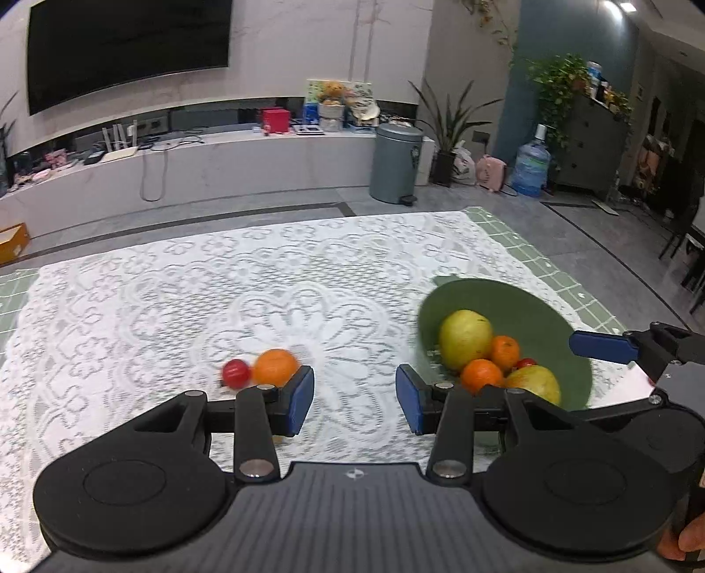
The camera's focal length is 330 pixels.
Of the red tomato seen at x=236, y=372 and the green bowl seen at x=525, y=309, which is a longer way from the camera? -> Probably the green bowl.
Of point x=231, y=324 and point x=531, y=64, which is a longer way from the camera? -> Probably point x=531, y=64.
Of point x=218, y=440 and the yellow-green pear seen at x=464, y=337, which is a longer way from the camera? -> Probably the yellow-green pear seen at x=464, y=337.
